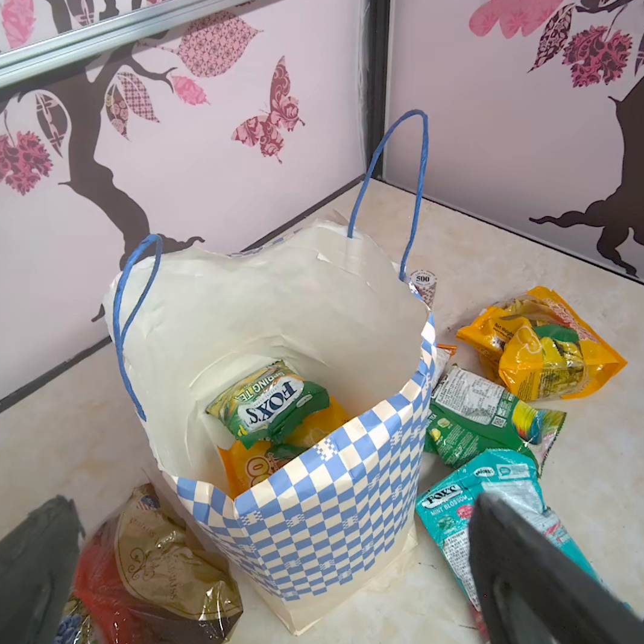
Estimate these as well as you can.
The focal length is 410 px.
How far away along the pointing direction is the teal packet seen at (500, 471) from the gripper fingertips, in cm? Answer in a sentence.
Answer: The fingertips would draw even with the teal packet seen at (500, 471) after a forward move of 24.3 cm.
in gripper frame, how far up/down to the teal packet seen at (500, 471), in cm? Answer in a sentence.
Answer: For the arm to point straight at the teal packet seen at (500, 471), its up/down shift in the gripper's own frame is 26.8 cm down.
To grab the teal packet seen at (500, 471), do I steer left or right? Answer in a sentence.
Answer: Relative to the end effector, the teal packet seen at (500, 471) falls on the right.
